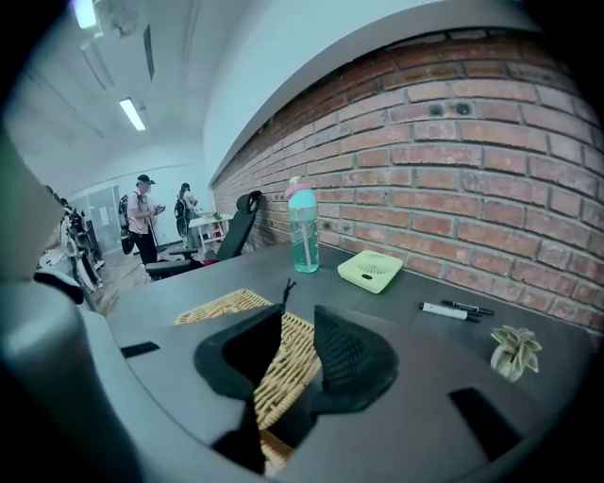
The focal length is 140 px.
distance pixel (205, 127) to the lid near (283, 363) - 157.1 inches
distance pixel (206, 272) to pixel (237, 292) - 8.3 inches
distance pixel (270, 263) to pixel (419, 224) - 19.2 inches
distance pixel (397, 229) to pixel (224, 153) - 63.5 inches
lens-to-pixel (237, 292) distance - 13.4 inches
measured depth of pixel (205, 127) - 91.3 inches
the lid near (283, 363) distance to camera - 6.7 inches
